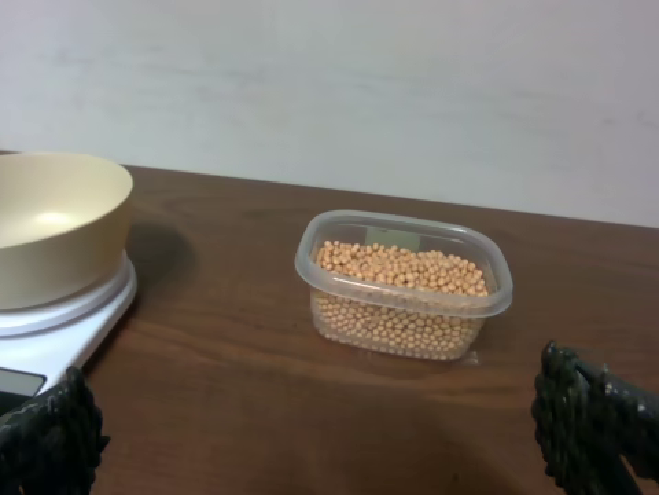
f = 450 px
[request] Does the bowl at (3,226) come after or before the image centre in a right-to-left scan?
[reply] after
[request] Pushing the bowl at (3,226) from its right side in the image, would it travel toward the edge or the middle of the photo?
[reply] the edge
